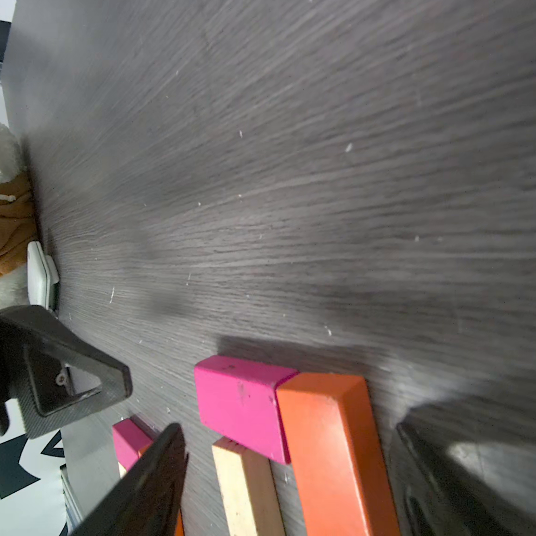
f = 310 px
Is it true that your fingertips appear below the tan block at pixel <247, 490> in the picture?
No.
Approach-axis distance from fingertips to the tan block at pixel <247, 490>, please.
It's 15 mm.
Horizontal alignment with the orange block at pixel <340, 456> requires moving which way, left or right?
The orange block at pixel <340, 456>? right.
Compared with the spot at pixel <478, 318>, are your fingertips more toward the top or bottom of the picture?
The fingertips are nearer the bottom of the picture than the spot at pixel <478, 318>.
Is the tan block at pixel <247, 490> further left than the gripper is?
Yes
